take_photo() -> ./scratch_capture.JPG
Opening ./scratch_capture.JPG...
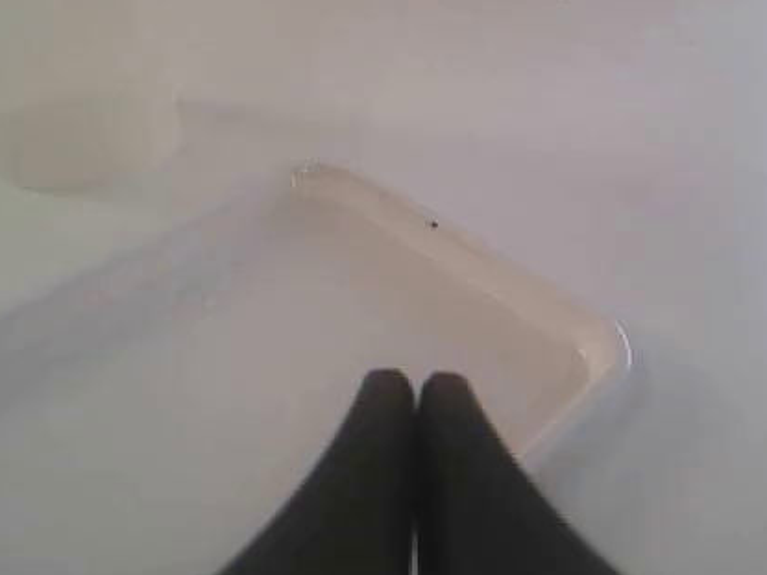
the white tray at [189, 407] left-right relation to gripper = left
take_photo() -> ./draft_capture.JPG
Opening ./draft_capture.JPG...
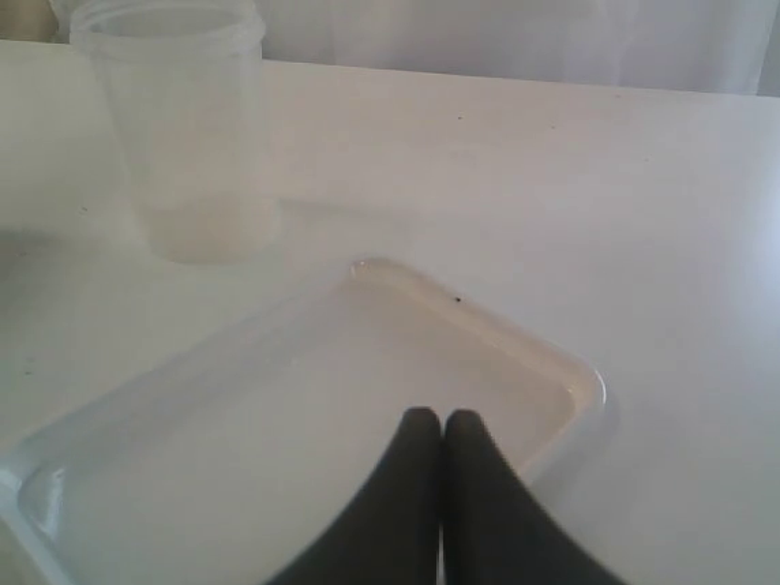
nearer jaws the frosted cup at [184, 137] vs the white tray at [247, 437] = white tray
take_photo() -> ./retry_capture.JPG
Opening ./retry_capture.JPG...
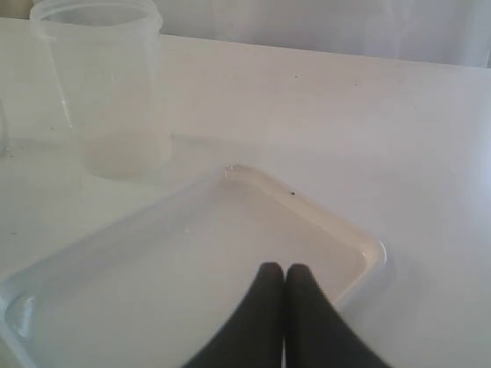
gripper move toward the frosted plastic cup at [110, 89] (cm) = left 12.6, up 3.3 and forward 23.3
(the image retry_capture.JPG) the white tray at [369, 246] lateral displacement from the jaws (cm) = right 6.7
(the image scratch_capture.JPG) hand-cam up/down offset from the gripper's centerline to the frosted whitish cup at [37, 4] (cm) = up 3.3
